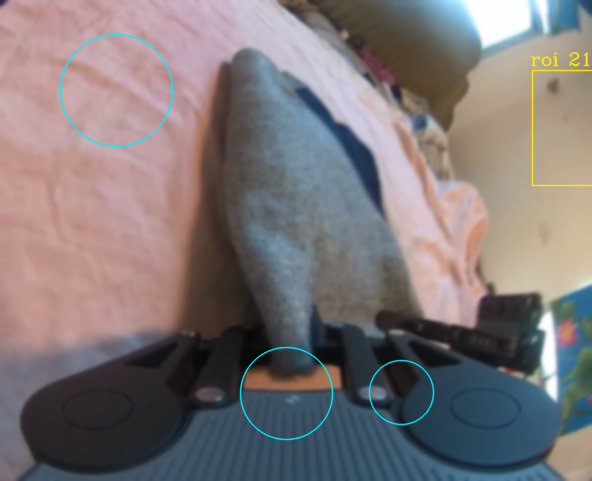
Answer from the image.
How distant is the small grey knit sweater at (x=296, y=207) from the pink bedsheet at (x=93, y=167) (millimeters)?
about 110 mm
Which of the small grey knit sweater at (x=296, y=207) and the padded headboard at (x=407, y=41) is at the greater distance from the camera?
the padded headboard
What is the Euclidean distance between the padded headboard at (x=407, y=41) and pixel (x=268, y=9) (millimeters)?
about 1289 mm
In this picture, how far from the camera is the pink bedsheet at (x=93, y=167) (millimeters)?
about 109 mm
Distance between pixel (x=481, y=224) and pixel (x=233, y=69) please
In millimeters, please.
about 970 mm
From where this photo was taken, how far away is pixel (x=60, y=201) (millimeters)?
about 92 mm
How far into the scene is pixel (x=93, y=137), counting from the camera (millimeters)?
about 112 mm
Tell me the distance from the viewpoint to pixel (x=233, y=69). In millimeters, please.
about 203 mm
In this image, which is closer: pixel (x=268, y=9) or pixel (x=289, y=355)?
pixel (x=289, y=355)
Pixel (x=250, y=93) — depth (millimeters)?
about 179 mm
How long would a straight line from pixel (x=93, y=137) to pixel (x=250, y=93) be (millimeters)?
about 114 mm
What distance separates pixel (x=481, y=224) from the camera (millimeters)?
about 827 mm
